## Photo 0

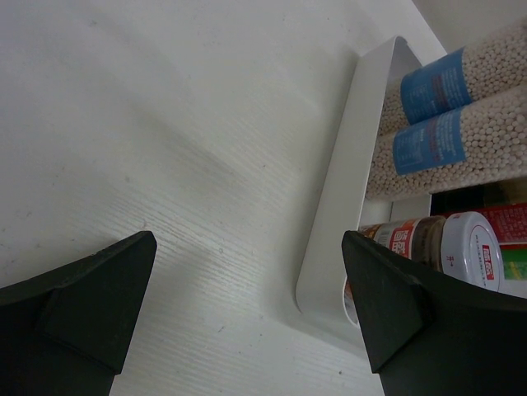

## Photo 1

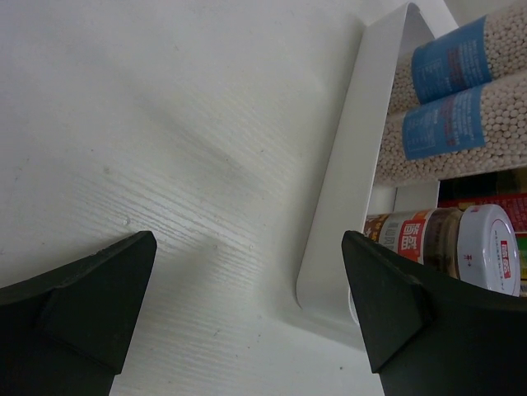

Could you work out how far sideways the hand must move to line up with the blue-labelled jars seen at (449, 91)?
0.148 meters right.
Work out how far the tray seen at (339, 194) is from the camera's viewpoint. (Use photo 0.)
0.238 meters.
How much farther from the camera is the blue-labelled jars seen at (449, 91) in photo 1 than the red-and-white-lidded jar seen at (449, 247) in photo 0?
0.056 meters.
